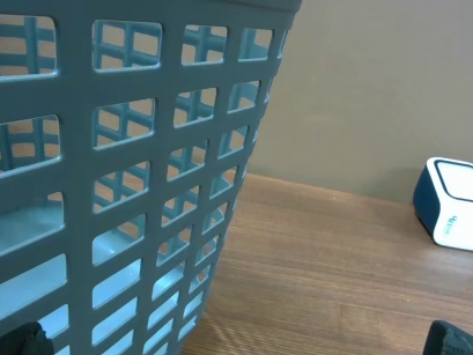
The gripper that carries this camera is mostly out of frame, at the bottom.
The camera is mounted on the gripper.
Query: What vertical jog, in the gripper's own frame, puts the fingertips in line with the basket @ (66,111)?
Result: Up by 5.2 cm
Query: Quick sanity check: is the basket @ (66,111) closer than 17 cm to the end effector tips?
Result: Yes
